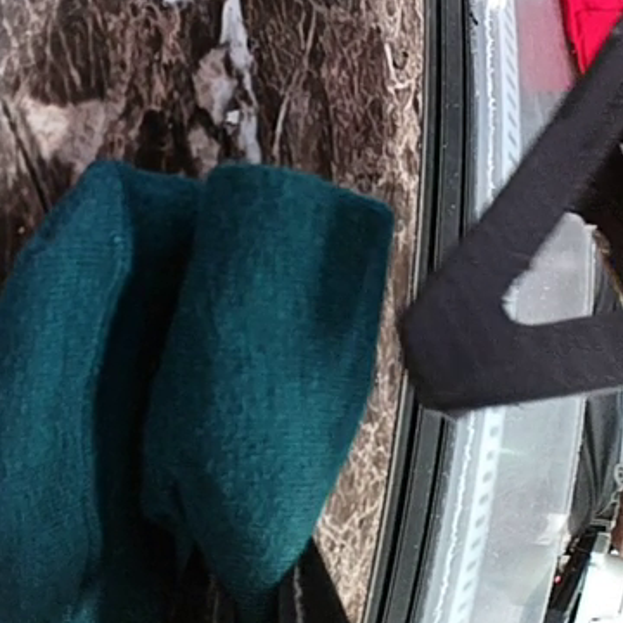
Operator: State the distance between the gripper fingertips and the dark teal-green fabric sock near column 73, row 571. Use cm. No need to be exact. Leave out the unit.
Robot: 3
